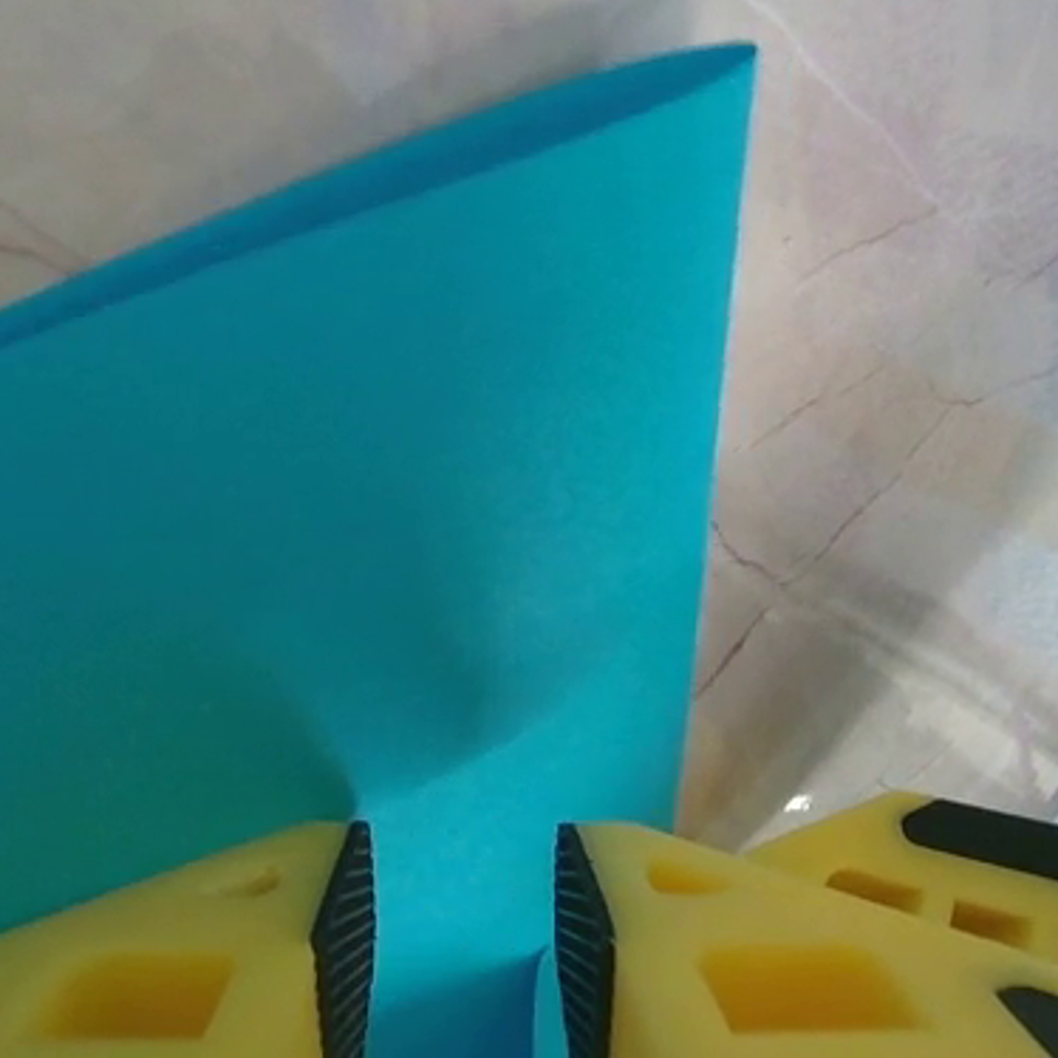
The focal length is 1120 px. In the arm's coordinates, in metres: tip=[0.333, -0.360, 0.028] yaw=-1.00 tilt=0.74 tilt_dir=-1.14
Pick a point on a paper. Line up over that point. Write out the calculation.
Paper: pixel (295, 516)
Spot straight below the gripper: (415, 833)
Offset right in the picture: about -0.009 m
Offset up in the picture: about 0.039 m
Picture right, in the arm's axes = (cos(yaw), sin(yaw)) = (cos(-1.00), sin(-1.00)) = (0.540, -0.841)
Picture up, in the arm's axes = (-sin(yaw), cos(yaw)) = (0.841, 0.540)
Move = offset right * picture right + offset up * picture up = -0.009 * (0.540, -0.841) + 0.039 * (0.841, 0.540) = (0.028, 0.029) m
New position = tip + move = (0.333, -0.360) + (0.028, 0.029) = (0.361, -0.331) m
Distance to move = sqrt(0.028^2 + 0.029^2) = 0.040 m
Lined up to begin with (within 0.02 m)? 0.040 >= 0.02, so no
